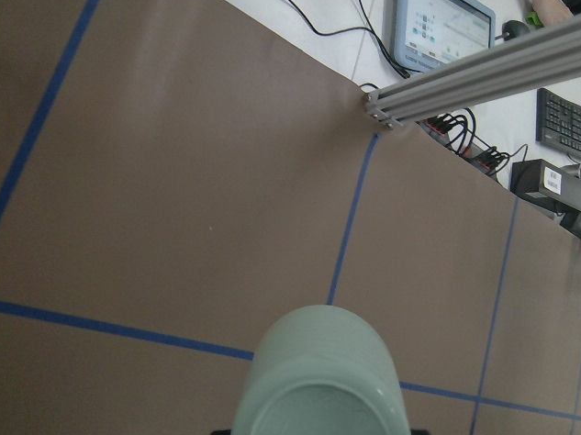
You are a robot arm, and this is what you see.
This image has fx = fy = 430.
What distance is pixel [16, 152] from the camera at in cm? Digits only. 39.5
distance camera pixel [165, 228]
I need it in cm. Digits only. 46.8
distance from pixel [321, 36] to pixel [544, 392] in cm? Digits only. 83.4
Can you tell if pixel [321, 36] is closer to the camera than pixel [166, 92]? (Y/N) N
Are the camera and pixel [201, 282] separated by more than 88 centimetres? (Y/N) N
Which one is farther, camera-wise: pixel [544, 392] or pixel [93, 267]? pixel [544, 392]
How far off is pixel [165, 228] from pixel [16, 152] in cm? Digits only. 15.7
